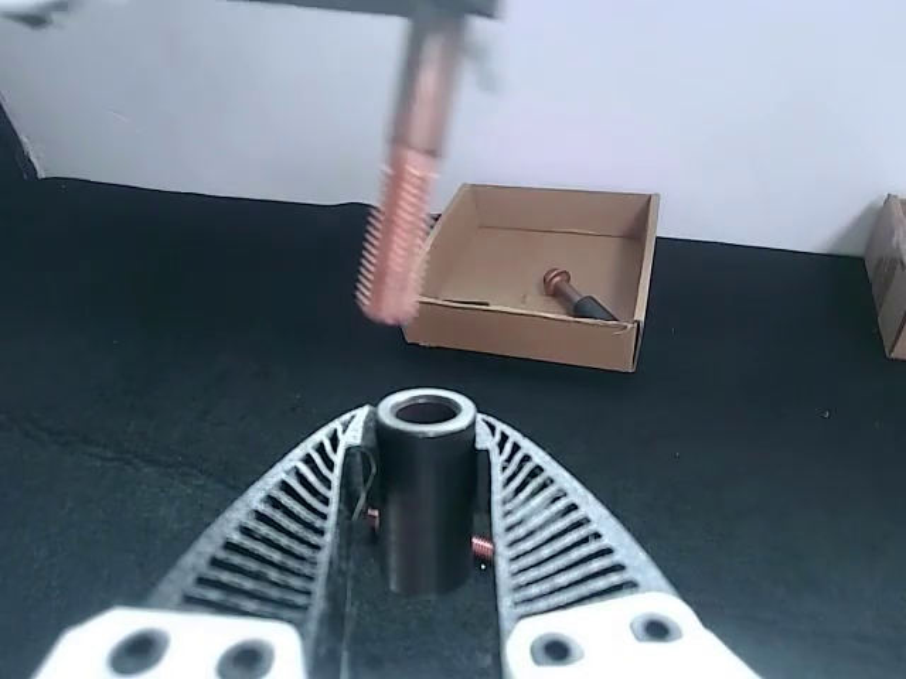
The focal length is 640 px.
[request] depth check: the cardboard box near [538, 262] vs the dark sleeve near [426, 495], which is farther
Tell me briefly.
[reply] Probably the cardboard box.
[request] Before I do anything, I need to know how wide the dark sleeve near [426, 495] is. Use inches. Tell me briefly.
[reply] 0.7 inches or so.
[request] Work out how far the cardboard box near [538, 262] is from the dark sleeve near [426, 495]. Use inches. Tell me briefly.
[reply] Somewhere around 15.6 inches.
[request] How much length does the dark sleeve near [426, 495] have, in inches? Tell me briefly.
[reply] Roughly 1.6 inches.
